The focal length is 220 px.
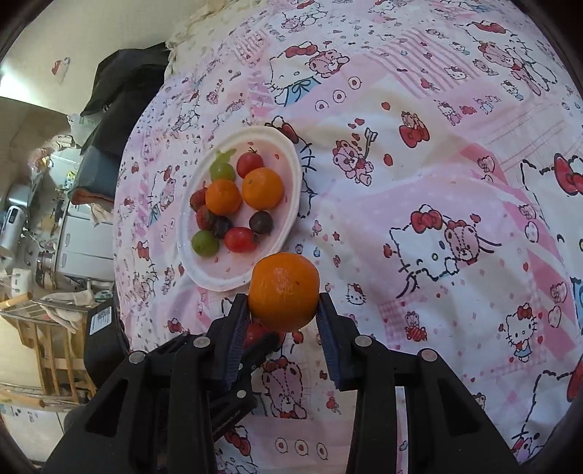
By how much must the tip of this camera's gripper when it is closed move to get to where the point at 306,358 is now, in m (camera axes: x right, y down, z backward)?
(0.019, 0.060, -0.041)

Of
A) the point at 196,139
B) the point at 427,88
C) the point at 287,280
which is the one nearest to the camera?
the point at 287,280

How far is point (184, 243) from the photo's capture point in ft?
0.941

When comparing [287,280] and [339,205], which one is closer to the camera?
[287,280]

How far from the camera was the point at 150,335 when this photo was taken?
1.011 feet

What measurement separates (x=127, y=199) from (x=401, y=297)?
0.554 metres

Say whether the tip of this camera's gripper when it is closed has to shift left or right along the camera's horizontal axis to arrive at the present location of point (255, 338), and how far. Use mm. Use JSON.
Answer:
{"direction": "left", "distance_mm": 25}

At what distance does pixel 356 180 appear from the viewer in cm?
18.2

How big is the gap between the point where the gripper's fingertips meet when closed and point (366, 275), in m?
0.064

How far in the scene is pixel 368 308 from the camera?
0.150 meters

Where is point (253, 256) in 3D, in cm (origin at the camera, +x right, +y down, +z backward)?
(-3.0, 1.4, -23.6)

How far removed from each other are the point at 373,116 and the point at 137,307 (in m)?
0.490

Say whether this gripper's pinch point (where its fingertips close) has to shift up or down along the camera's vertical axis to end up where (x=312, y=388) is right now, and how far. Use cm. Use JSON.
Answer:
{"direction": "down", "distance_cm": 8.3}

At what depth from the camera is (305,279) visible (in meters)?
0.107

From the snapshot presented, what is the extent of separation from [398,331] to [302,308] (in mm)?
77

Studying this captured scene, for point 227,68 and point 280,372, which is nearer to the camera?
point 280,372

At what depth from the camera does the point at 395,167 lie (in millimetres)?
158

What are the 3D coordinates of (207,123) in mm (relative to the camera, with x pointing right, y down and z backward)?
(-135, -214, -347)

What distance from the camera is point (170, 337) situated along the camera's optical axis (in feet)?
0.917

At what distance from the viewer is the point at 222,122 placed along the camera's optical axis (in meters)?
0.312

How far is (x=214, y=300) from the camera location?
25.1cm

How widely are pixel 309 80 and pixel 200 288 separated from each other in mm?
292

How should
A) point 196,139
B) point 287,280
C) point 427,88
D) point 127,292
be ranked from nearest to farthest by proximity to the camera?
point 287,280
point 427,88
point 196,139
point 127,292

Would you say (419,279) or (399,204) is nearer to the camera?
(419,279)

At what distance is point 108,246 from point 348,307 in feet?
9.393

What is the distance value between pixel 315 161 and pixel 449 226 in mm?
139

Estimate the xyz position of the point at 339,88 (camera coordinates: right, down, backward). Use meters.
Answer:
(0.058, -0.158, -0.186)
